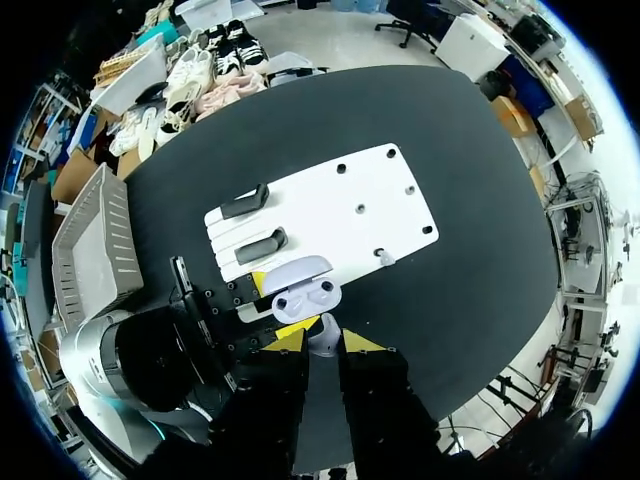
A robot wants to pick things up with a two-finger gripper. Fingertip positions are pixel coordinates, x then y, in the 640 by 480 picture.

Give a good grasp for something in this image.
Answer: [[241, 270], [289, 225]]

